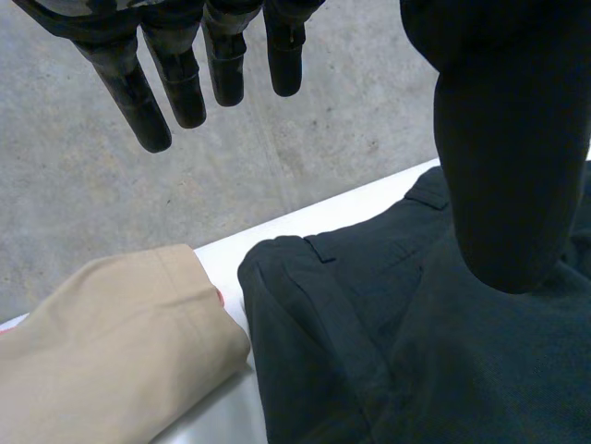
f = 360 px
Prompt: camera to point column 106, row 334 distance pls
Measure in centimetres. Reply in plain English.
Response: The camera sees point column 106, row 334 at a depth of 26.9 cm.

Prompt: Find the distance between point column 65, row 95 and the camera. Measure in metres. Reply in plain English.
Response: The distance between the lens and point column 65, row 95 is 0.570 m.

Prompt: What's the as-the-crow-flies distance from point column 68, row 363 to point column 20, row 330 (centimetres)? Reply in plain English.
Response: The segment joining point column 68, row 363 and point column 20, row 330 has a length of 6.4 cm.

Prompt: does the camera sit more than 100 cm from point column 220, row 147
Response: No.

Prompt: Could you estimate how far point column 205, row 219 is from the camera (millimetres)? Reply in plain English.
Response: Point column 205, row 219 appears at a camera distance of 679 mm.

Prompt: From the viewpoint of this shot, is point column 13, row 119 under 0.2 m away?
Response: No.

